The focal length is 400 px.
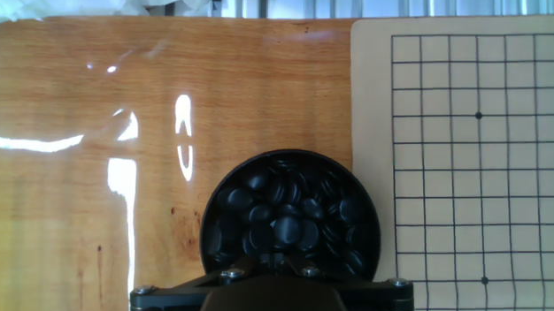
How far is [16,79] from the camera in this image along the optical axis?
334 mm

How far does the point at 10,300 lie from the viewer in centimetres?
32.9

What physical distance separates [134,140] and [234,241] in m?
0.124

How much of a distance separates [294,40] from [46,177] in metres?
0.235

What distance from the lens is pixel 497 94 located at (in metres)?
0.333

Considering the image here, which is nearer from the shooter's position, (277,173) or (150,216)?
(277,173)

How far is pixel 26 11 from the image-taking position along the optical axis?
306 millimetres

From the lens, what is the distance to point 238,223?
11.48 inches

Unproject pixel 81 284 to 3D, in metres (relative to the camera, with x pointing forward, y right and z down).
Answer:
(0.331, -0.159, 0.106)

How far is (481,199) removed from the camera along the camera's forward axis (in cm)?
33.1

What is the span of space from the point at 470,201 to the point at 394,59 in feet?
0.437

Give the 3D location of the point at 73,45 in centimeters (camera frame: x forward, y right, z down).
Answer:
(33.5, -16.9, -9.2)

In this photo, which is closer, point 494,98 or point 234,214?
point 234,214

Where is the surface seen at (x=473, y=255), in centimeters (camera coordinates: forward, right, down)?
(32.9, 16.1, 8.2)

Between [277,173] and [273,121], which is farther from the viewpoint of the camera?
[273,121]

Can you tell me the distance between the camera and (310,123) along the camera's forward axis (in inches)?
13.17

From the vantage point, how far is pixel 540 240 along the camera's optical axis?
329mm

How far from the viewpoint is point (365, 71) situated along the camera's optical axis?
335 millimetres

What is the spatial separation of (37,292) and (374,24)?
1.168 ft

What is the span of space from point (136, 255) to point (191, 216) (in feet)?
0.179

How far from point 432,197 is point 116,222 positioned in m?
0.262
